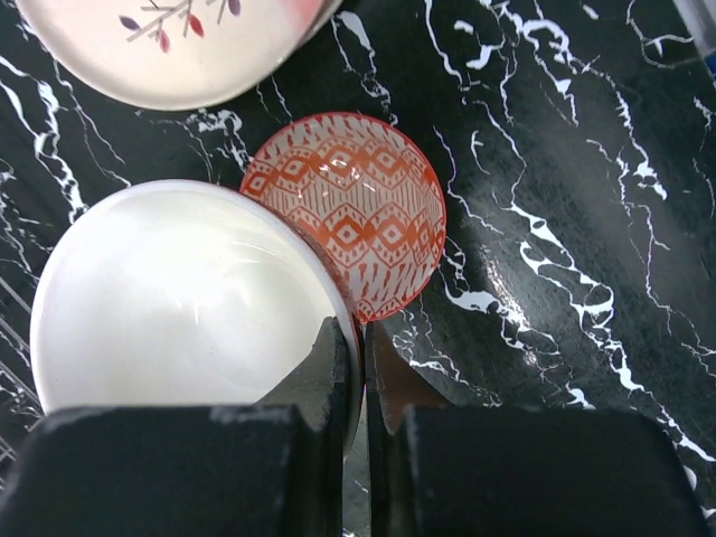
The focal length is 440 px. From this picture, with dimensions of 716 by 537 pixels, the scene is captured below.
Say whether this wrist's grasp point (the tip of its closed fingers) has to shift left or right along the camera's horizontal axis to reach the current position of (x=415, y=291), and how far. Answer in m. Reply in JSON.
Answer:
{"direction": "right", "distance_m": 0.031}

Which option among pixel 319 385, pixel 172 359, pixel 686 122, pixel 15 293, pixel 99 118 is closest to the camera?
pixel 319 385

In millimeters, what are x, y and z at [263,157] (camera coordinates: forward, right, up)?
(239, -54, 63)

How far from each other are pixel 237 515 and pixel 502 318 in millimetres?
281

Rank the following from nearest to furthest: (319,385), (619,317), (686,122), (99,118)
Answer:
(319,385), (686,122), (619,317), (99,118)

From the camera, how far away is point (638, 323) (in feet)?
0.93

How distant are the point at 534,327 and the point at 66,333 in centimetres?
26.3

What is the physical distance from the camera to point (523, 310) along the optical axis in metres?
0.29

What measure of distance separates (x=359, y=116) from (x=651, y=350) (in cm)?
24.1

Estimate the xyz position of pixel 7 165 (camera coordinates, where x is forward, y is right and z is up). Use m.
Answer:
(0.329, -0.270, 0.082)

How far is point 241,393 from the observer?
0.597 feet

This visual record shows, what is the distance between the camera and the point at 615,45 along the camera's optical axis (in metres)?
0.24

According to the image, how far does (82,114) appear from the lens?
1.013ft

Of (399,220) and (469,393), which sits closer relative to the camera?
(399,220)

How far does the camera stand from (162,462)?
3.1 centimetres

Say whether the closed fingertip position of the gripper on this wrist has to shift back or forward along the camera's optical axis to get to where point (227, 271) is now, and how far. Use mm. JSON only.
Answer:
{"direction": "forward", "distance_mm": 24}

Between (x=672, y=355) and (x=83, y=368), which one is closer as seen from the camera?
(x=83, y=368)

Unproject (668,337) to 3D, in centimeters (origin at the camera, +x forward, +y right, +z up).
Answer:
(28.2, 19.9, -4.2)

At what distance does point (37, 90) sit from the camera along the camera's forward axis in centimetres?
31.0

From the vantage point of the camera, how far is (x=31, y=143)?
0.32 metres

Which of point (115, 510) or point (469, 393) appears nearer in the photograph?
point (115, 510)

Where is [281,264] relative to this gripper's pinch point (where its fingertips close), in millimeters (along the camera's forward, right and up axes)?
(20, -30, 23)

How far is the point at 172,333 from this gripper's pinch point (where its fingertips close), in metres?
0.08

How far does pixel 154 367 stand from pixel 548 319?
239 millimetres

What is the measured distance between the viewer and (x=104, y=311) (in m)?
0.16

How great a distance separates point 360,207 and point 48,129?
0.24 m
